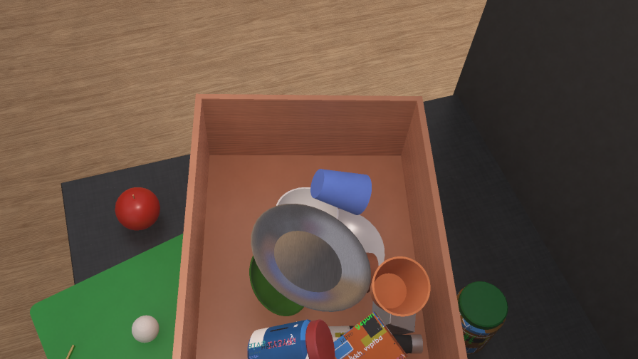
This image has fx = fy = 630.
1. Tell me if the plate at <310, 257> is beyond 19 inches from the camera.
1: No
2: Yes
2
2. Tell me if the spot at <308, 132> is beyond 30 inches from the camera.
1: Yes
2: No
1
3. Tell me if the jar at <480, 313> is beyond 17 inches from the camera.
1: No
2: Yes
2
